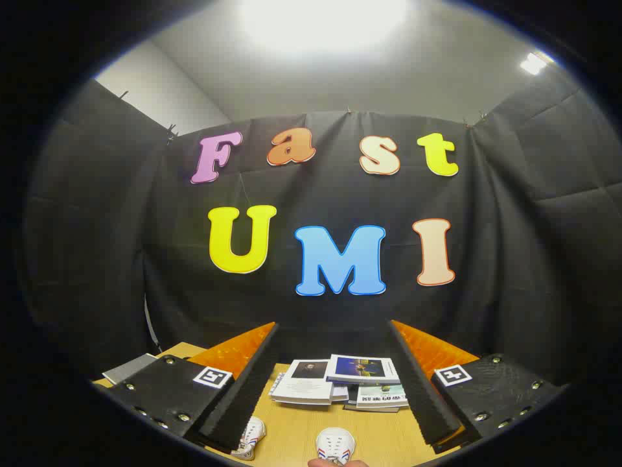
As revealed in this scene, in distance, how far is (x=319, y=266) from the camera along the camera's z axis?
0.830 metres

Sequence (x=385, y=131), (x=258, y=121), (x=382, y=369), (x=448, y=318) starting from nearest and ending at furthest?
1. (x=382, y=369)
2. (x=448, y=318)
3. (x=385, y=131)
4. (x=258, y=121)

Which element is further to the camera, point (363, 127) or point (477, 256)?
point (363, 127)

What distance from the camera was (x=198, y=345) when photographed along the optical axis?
0.823 m

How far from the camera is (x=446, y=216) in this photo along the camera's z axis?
31.32 inches

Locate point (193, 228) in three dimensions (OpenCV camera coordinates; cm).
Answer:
(-59.4, -3.4, 95.6)

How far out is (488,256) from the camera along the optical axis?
0.687 m

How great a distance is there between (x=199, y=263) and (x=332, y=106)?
224.9 cm

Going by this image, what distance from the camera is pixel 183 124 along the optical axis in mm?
1526

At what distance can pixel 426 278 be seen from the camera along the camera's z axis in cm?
75.9

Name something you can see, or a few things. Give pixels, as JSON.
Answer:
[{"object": "table", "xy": [295, 431]}]

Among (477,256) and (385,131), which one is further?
(385,131)

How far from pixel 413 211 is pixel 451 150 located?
0.493 metres

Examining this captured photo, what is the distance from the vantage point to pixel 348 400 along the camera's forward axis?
41.3 centimetres

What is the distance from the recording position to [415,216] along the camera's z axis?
0.823 metres

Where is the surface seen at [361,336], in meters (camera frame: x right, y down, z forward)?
(0.193, 0.475, 0.747)

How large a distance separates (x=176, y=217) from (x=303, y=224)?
714mm

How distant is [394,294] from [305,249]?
41.7cm
